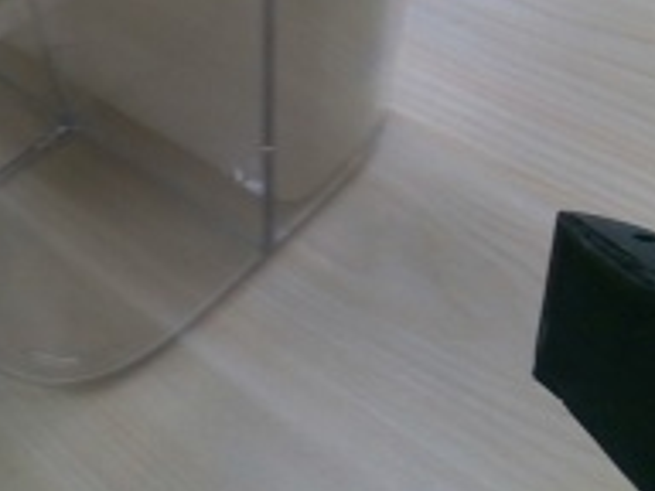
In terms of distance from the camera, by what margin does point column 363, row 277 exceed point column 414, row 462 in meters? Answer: 0.03
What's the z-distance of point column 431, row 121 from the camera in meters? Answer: 0.24
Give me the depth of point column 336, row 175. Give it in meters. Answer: 0.22
